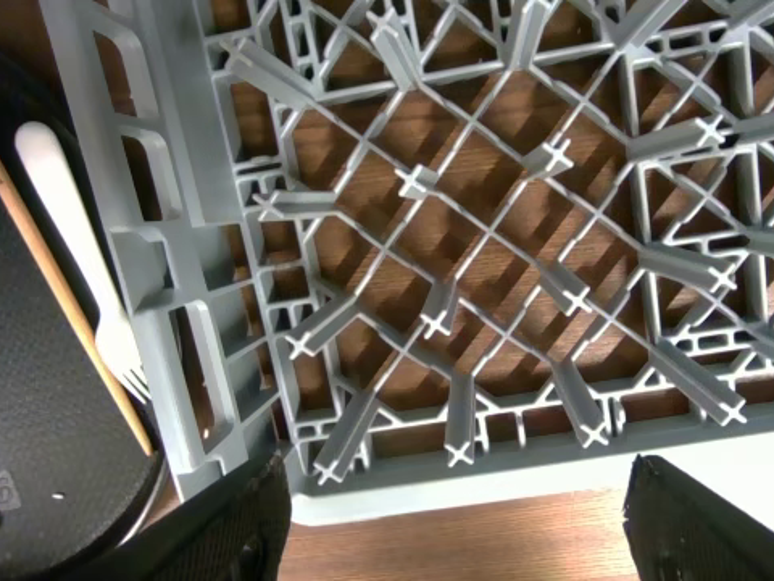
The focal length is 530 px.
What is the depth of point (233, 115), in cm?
27.4
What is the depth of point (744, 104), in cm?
25.7
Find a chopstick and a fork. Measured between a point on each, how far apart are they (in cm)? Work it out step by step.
Chopstick: at (5, 188), depth ≈ 28.4 cm
Fork: at (37, 146), depth ≈ 27.7 cm
Offset in the image plane ≈ 3.2 cm
Depth offset = 28.4 - 27.7 = 0.7 cm
Total distance = √(offset in the image plane² + depth offset²) = √(3.2² + 0.7²) = 3.3 cm
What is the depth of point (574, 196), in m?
0.265
